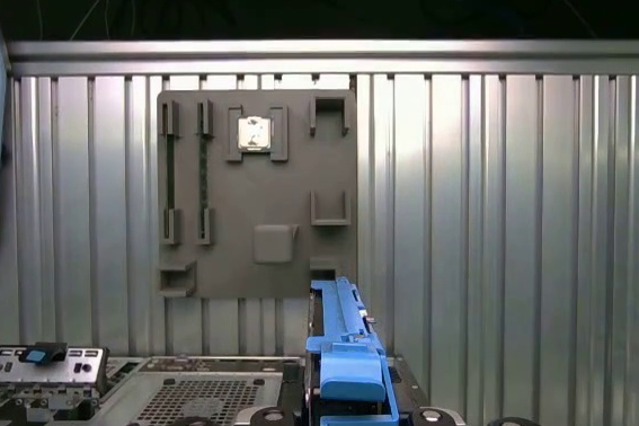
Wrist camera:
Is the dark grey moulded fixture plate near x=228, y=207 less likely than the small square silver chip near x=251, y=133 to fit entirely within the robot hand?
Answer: yes
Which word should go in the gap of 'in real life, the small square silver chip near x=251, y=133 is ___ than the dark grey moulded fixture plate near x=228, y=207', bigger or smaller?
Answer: smaller
